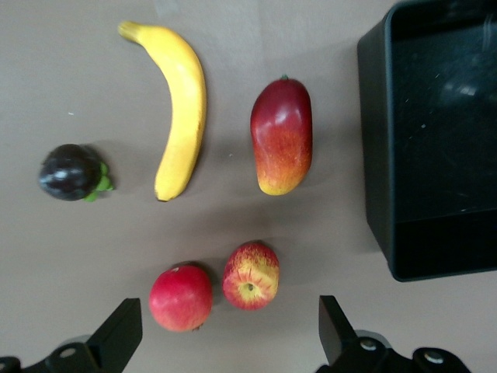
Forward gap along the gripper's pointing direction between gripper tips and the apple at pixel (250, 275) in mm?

166 mm.

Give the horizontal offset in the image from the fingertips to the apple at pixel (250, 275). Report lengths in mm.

Right by 9 mm.

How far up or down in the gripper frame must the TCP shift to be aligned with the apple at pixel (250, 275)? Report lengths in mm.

Down by 47 mm.

